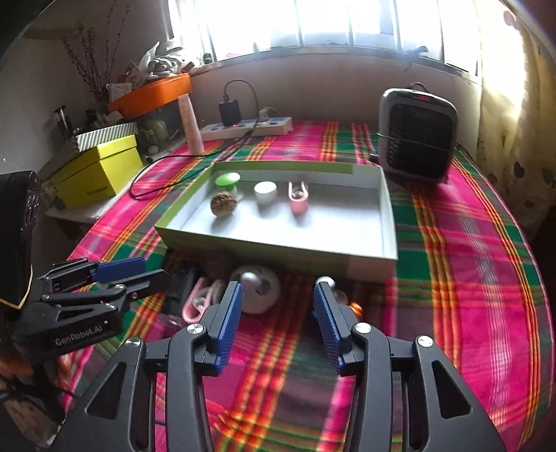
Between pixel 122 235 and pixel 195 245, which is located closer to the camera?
pixel 195 245

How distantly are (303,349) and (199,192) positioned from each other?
23.7 centimetres

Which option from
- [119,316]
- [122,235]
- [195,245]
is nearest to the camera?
[119,316]

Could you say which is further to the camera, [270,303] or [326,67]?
[326,67]

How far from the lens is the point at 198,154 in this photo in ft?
1.455

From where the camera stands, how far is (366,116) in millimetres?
511

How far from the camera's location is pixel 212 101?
595 mm

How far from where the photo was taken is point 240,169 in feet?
1.001

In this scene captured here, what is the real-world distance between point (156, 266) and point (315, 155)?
0.294 metres

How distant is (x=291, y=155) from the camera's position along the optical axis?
363mm

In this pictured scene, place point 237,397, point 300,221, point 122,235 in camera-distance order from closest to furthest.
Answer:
point 237,397
point 300,221
point 122,235

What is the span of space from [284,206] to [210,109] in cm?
56.0

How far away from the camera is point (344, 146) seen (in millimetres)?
385

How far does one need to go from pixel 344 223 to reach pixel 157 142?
1.954ft

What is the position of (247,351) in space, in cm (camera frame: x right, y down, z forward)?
(-2.3, 9.5, 14.2)

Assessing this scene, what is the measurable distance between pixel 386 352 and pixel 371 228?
6.78 inches

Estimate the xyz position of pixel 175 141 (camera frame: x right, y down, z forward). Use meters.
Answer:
(-0.317, -0.263, 0.577)

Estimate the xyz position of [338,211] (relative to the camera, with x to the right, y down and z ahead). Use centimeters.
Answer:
(7.0, -1.7, 24.1)

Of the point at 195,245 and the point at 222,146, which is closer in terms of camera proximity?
the point at 195,245

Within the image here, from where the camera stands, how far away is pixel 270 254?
7.02 inches

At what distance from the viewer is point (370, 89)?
46.0 cm

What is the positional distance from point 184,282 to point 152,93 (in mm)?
546

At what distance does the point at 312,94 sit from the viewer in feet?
1.709
